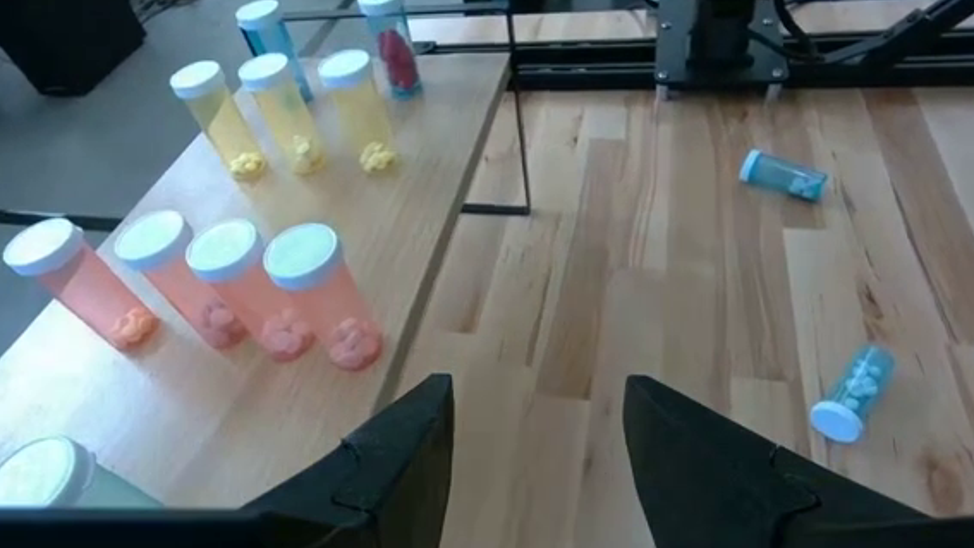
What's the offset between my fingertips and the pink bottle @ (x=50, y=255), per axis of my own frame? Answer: 18.3cm to the left, 0.1cm up, 10.9cm forward.
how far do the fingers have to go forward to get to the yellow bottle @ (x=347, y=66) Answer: 21.5cm.
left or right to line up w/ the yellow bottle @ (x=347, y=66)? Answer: Left.
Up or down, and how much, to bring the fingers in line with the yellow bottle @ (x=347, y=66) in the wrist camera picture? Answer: 7.4cm up.
